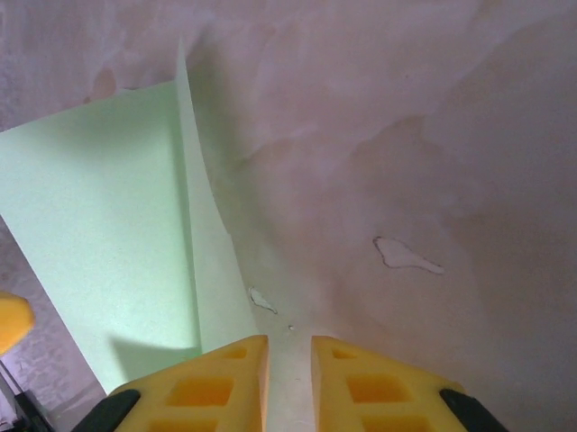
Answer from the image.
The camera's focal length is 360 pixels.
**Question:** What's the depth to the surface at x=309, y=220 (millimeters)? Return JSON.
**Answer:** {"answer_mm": 98}

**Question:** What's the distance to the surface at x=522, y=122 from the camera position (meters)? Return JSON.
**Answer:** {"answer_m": 0.063}

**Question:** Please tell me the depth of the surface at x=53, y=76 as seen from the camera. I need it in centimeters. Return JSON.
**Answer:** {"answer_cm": 20.9}

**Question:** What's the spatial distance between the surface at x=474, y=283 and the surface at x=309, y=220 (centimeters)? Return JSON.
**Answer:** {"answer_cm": 4.3}

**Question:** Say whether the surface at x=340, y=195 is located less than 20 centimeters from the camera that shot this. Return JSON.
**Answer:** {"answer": true}

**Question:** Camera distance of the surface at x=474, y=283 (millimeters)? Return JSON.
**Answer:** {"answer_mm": 72}

